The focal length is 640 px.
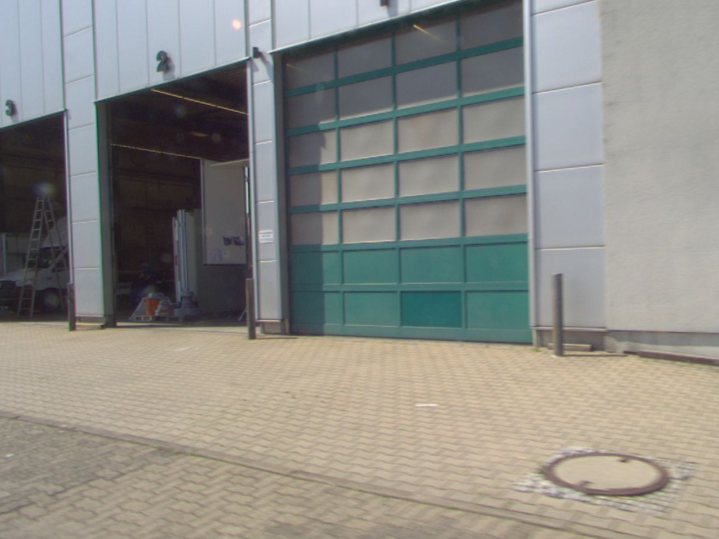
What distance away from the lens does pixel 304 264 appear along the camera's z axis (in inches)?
445

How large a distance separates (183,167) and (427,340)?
30.6 meters

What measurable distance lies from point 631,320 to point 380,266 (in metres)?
4.10

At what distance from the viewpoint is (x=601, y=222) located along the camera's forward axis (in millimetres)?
7772

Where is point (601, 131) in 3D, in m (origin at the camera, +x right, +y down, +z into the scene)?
(3.06, -1.68, 7.80)

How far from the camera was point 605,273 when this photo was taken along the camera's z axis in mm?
7737

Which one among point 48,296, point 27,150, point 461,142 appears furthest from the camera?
point 27,150

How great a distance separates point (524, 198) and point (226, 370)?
4.56 m

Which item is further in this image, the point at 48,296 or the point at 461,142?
the point at 48,296

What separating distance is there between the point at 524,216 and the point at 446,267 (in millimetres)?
1464

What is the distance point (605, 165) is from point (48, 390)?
7.16m

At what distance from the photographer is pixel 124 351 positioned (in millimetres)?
10648

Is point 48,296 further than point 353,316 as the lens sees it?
Yes

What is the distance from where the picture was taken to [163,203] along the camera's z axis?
1438 inches

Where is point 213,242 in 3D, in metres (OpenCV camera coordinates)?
(-3.40, -0.62, 15.71)

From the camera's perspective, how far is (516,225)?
8.76 m

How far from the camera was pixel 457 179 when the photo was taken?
30.7 feet

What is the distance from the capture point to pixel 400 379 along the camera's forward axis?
23.5ft

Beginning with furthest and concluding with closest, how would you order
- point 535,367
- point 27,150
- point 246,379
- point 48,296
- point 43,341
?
point 27,150, point 48,296, point 43,341, point 246,379, point 535,367

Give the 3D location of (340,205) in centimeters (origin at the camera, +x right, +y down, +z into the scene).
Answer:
(-29, -102, 1074)

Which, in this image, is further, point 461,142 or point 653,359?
point 461,142

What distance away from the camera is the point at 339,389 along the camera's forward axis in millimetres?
6893

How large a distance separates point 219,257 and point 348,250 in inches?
236
